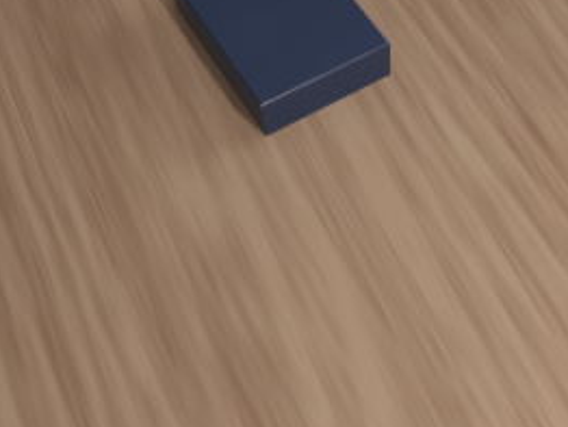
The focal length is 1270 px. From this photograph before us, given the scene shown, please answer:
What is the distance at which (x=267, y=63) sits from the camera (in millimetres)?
550

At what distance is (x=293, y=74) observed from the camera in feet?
1.792

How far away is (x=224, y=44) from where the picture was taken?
1.831ft

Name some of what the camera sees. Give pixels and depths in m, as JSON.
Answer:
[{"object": "box", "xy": [280, 27], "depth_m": 0.561}]

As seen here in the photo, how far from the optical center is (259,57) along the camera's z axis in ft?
1.813

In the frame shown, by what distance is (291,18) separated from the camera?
22.16 inches

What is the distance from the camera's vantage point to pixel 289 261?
0.525 metres

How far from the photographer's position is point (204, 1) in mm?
572
